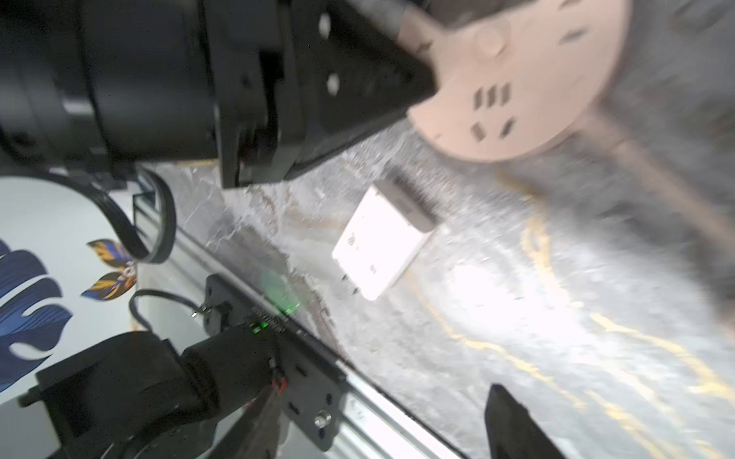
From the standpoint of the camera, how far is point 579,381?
0.17 m

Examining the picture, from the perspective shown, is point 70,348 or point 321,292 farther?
point 70,348

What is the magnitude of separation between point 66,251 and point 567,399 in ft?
1.89

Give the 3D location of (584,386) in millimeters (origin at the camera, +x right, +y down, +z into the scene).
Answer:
(114, 77, 167)

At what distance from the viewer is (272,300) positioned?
321mm

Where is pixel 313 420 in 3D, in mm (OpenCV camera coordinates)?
(-46, 153, 290)

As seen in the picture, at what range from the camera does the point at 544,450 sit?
68 mm

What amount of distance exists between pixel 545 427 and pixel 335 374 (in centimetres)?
15.8

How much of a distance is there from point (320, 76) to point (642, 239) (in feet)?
0.52

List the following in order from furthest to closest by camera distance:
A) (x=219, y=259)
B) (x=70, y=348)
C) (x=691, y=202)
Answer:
(x=70, y=348), (x=219, y=259), (x=691, y=202)

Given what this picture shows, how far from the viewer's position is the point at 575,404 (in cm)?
17.0

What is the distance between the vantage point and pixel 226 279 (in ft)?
1.19

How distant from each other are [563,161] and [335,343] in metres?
0.21

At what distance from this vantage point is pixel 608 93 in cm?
14.5

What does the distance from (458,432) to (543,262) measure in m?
0.12

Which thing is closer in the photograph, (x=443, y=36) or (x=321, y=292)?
(x=443, y=36)

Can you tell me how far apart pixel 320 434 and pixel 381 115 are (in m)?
0.26

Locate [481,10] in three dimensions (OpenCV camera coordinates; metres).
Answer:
(0.049, -0.087, 0.134)

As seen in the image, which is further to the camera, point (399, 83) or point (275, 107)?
point (399, 83)

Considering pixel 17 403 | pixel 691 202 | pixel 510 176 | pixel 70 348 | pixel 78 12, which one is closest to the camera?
pixel 78 12

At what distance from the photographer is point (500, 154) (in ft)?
0.50

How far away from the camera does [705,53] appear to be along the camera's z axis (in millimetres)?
125

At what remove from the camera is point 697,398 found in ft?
0.46
